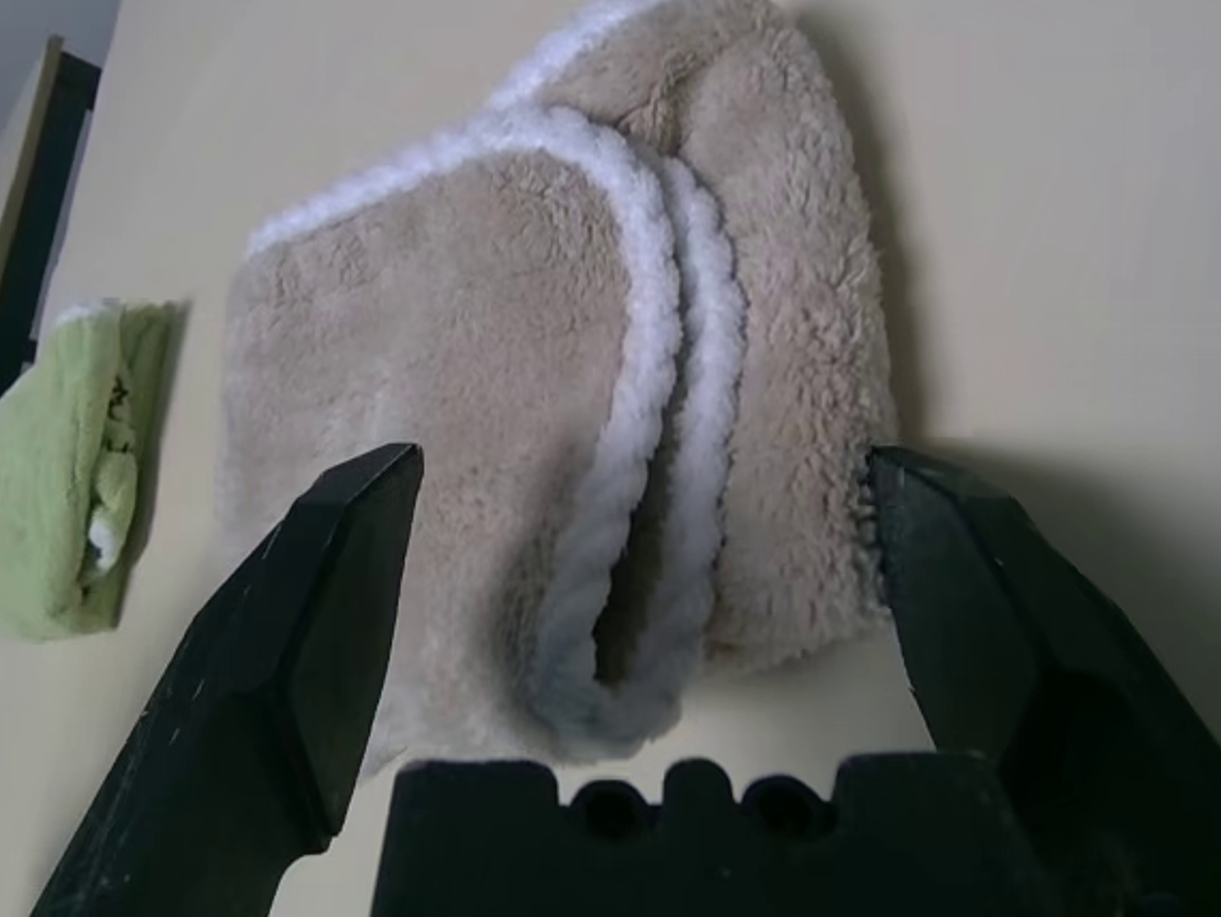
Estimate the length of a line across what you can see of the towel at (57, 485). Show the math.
Physical size ≈ 13.4 cm
Edge pixels: (29, 640), (90, 304)
Apparent size = sqrt((90 - 29)^2 + (640 - 304)^2) = 341 px
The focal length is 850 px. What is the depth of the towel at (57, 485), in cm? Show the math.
Distance = focal length * physical size / apparent size = 850 * 13.4 / 341 = 33.4 cm
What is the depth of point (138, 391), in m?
0.35
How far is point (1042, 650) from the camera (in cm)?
7.7
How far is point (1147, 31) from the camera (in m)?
0.11
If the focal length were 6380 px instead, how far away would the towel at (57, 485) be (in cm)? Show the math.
Distance = focal length * physical size / apparent size = 6380 * 13.4 / 341 = 250.7 cm
